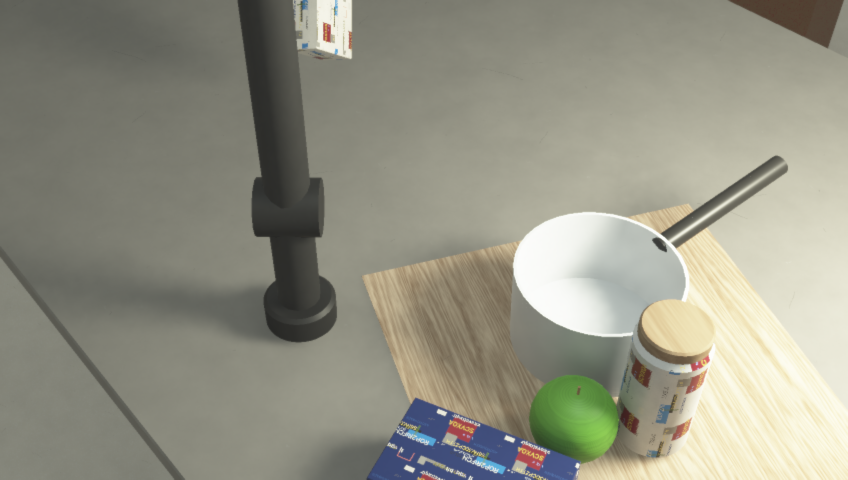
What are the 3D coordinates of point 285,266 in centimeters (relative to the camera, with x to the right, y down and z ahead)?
(-13.5, 2.6, 97.2)

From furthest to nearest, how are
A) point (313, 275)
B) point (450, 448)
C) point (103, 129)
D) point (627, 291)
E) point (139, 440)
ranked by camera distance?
1. point (139, 440)
2. point (103, 129)
3. point (627, 291)
4. point (313, 275)
5. point (450, 448)

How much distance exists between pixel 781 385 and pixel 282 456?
495 mm

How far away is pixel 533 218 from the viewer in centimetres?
116.9

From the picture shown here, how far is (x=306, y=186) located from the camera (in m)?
0.916

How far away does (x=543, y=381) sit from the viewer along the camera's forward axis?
3.250ft

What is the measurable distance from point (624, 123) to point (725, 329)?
1.188 ft

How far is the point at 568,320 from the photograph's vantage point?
1.047 metres

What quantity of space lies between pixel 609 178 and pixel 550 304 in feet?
0.768

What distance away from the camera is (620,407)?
91.7cm

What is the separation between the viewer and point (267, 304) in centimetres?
102.1

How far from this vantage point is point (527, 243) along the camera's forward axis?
101.1 centimetres

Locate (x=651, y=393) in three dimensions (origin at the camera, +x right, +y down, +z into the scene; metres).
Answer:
(0.197, 0.133, 0.864)

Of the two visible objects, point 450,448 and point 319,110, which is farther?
point 319,110

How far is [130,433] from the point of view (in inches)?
81.33

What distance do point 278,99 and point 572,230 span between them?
1.192 ft

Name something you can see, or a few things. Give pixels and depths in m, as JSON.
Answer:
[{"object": "pot", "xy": [604, 283], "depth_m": 1.086}]
